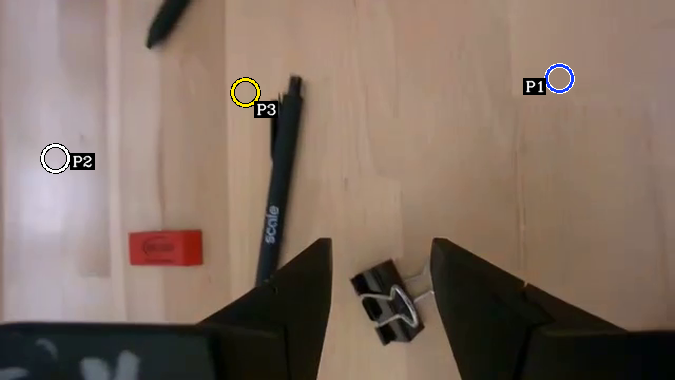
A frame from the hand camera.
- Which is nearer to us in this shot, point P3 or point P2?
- Point P3
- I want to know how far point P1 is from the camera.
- 129 mm
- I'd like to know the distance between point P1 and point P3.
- 140 mm
